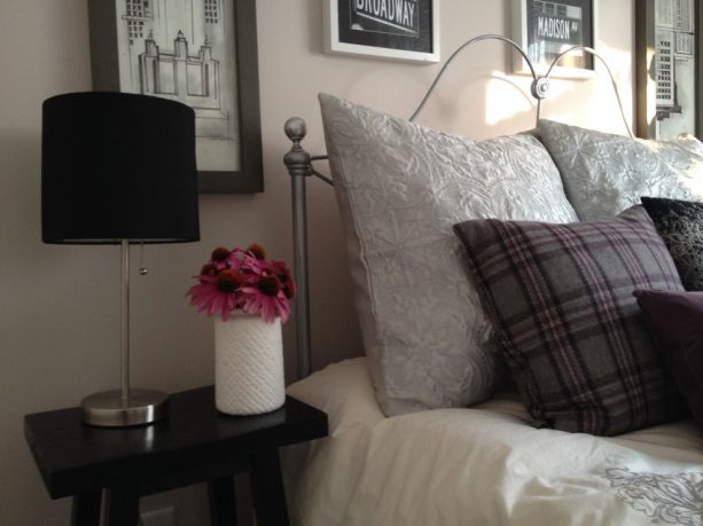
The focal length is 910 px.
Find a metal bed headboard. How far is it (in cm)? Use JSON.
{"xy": [307, 169], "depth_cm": 181.2}
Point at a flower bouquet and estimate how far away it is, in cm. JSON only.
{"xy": [245, 327], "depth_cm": 150.0}
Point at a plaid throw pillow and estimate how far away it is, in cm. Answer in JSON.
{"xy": [576, 316], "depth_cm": 144.6}
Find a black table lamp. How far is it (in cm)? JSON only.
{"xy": [119, 202], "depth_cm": 140.2}
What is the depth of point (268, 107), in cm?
188.8
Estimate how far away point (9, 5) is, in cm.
162.9
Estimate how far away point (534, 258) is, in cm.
148.5
